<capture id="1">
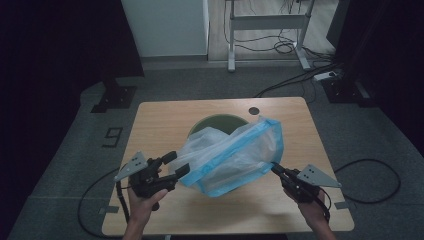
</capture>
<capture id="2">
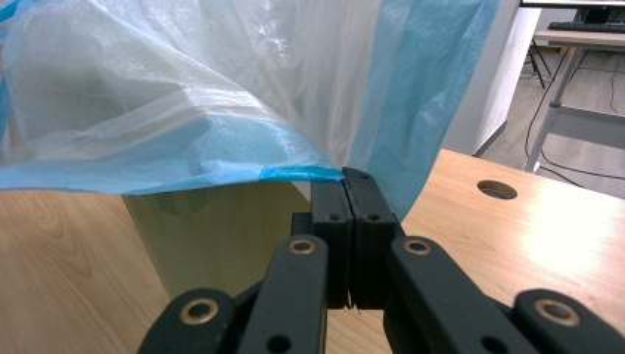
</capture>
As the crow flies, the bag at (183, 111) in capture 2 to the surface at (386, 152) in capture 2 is 8.5cm.
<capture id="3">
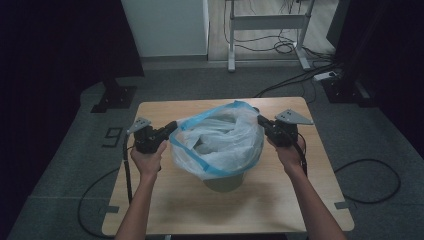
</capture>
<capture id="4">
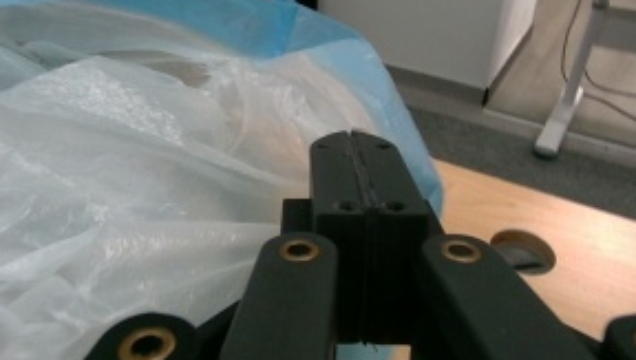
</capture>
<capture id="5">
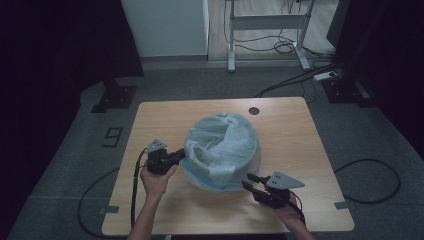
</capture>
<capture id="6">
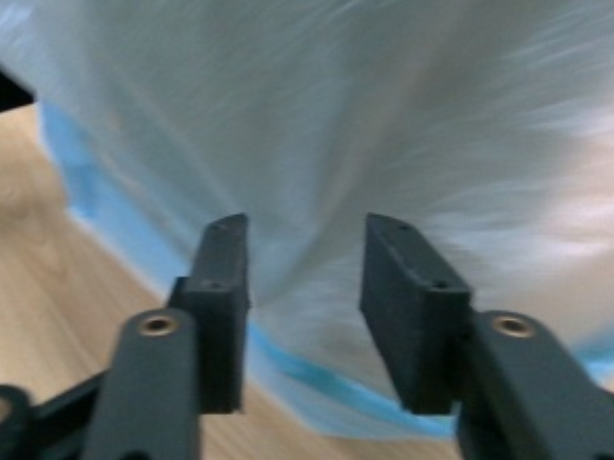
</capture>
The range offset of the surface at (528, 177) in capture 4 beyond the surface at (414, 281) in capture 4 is 138.2cm.
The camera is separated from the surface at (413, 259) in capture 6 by 8.5cm.
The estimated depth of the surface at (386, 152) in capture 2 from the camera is 11.9cm.
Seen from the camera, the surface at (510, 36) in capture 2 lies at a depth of 148.9cm.
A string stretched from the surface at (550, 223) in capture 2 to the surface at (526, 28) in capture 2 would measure 181.8cm.
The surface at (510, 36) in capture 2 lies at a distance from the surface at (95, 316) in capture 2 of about 182.7cm.
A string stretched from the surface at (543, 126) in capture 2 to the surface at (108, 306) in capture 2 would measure 189.4cm.
